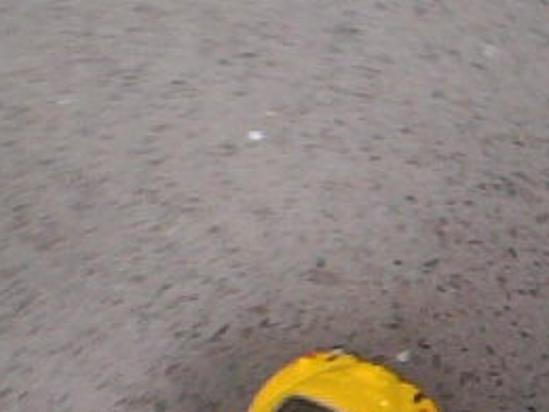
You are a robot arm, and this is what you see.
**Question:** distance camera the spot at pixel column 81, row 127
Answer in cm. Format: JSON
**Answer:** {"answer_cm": 33.1}

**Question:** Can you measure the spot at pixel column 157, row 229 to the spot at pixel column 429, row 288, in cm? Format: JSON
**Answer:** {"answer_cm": 8.4}

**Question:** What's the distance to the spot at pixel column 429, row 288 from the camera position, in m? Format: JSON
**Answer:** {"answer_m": 0.279}

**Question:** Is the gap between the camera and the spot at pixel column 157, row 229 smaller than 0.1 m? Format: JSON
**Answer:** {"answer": false}

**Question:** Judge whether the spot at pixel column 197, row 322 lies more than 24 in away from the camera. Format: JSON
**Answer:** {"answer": false}

